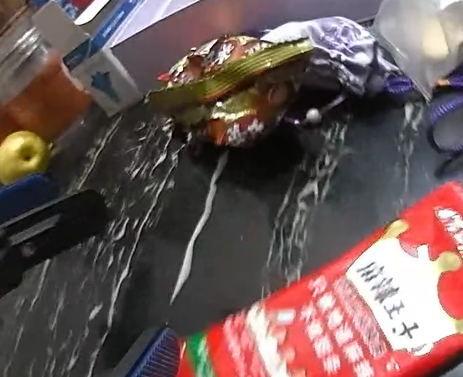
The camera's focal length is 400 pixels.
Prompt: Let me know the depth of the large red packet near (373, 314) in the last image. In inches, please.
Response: 4.6 inches

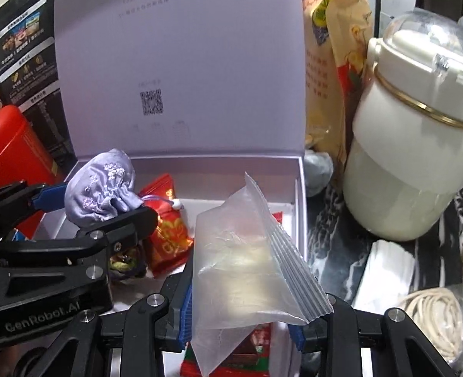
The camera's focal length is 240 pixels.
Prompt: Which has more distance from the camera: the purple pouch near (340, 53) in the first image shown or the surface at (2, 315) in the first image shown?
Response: the surface at (2, 315) in the first image shown

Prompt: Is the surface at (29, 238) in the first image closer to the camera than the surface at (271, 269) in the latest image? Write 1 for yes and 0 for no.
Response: 0

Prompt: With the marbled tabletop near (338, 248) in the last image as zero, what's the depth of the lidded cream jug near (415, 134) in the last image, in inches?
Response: -3.0 inches

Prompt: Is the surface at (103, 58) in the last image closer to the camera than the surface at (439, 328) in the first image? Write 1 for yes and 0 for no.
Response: 0

